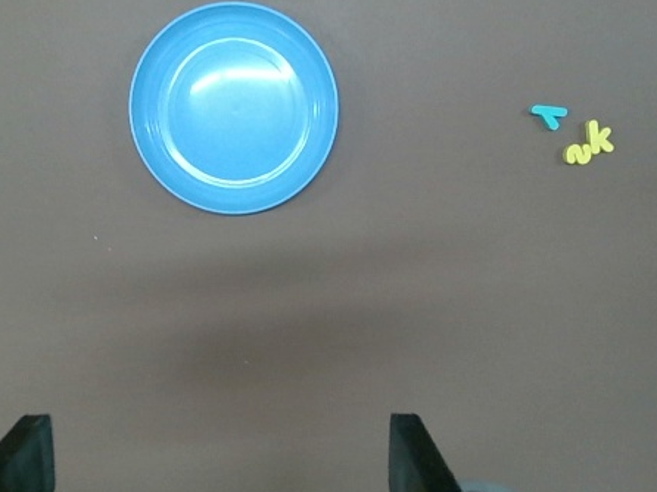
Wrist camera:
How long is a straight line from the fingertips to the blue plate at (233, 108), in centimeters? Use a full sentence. The distance separating the blue plate at (233, 108) from the fingertips is 42.2 cm.
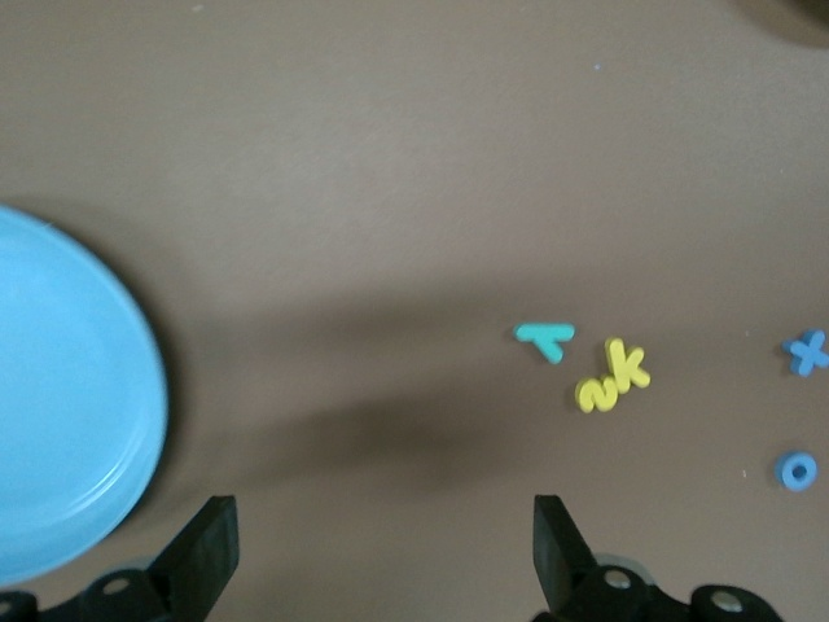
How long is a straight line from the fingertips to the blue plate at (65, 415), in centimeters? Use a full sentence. The distance separating the blue plate at (65, 415) from the fingertips is 20.7 cm.
